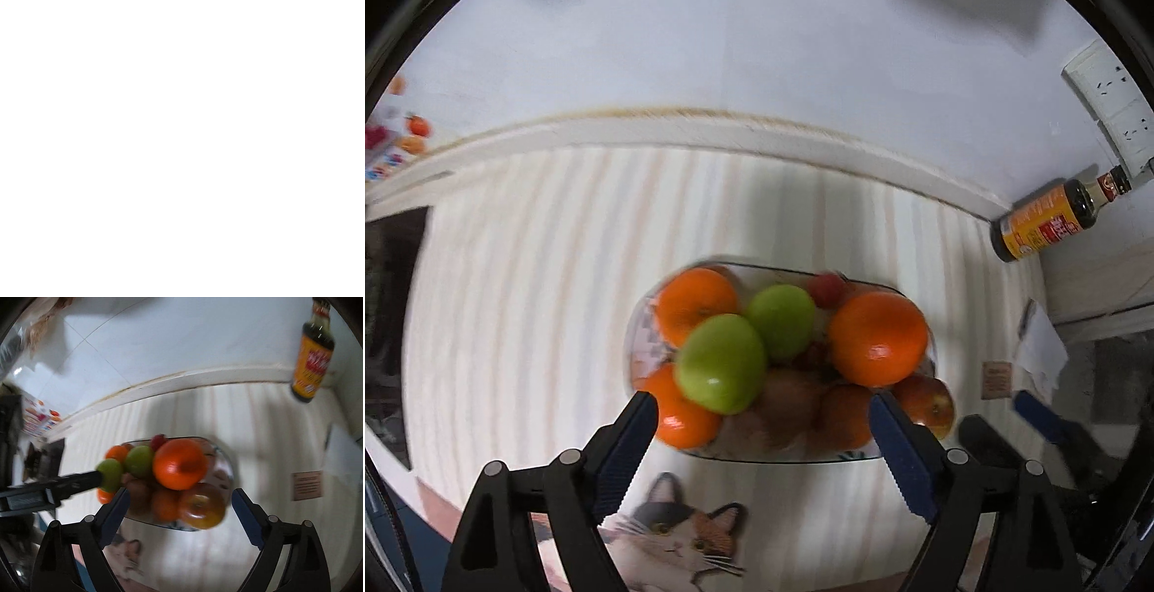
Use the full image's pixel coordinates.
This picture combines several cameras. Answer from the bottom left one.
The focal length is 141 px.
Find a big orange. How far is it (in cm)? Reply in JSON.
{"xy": [179, 464], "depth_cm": 17.7}
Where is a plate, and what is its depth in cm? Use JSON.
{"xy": [223, 456], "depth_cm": 21.0}
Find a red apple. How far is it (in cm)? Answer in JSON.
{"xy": [202, 509], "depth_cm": 14.9}
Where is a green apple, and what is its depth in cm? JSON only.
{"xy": [110, 475], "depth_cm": 20.2}
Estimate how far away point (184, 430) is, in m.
0.280
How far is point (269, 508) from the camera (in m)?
0.183
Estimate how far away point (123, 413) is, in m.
0.365
